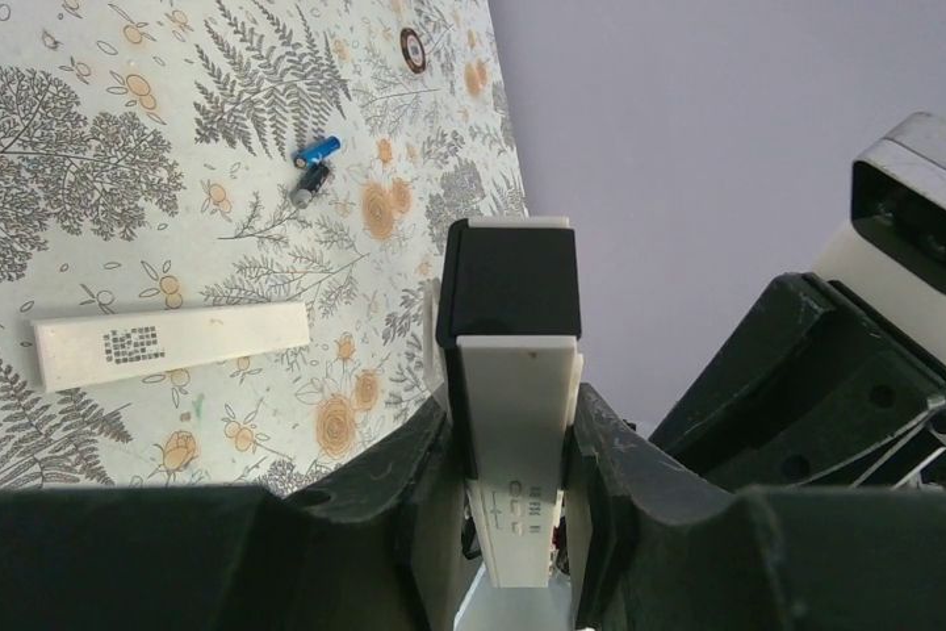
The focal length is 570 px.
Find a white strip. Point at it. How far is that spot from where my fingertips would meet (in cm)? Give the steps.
Where the fingertips would meet: pixel (522, 392), depth ≈ 14.9 cm
White strip: pixel (185, 338), depth ≈ 27.6 cm
Ahead = object depth - fingertip depth = 27.6 - 14.9 = 12.7 cm
Right of the fingertips ≈ -16.8 cm
Down from the fingertips ≈ -1.0 cm
Total distance = √(ahead² + right² + down²) = √(12.7² + (-16.8)² + (-1.0)²) = 21.1 cm
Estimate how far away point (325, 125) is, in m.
0.397
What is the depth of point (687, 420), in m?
0.198
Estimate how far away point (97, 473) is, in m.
0.236
